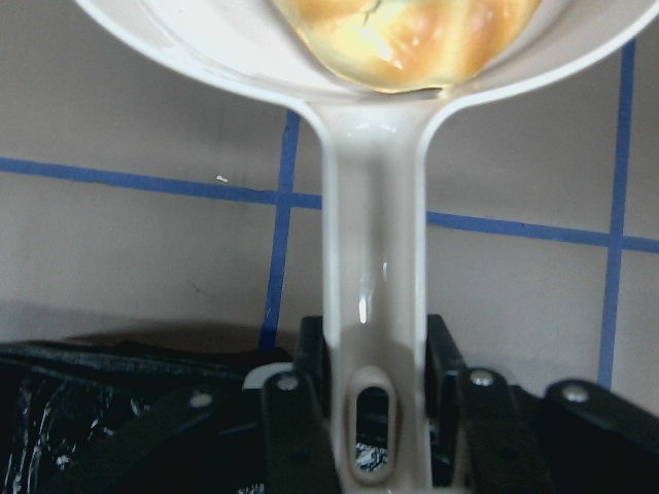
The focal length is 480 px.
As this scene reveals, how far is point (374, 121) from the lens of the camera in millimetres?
145

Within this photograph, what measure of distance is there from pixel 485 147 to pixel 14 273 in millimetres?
350

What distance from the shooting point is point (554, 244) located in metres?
0.349

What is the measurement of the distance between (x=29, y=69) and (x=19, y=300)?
17.5 centimetres

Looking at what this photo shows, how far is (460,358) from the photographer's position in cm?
12.4

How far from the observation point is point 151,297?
328 millimetres

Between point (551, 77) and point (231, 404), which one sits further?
point (551, 77)

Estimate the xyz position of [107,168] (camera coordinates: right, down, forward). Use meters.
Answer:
(-0.164, -0.056, 0.344)

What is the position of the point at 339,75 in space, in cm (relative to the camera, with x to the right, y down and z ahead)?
(0.2, -6.0, 16.8)

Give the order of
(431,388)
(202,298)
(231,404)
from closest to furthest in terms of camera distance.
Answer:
(231,404)
(431,388)
(202,298)

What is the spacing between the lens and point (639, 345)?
337mm

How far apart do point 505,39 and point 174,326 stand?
0.265m

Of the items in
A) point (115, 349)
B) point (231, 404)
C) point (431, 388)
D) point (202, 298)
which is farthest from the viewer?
point (202, 298)

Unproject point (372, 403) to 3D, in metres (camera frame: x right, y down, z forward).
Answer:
(0.012, 0.049, 0.148)

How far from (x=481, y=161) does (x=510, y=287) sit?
0.097 m

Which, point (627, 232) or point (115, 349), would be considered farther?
point (627, 232)

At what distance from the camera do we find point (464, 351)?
0.332 m

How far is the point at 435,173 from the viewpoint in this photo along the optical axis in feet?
1.163

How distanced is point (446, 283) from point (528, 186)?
0.098 m

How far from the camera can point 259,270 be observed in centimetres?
33.6

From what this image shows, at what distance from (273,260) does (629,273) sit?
258 mm

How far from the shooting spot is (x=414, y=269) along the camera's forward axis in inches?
5.58
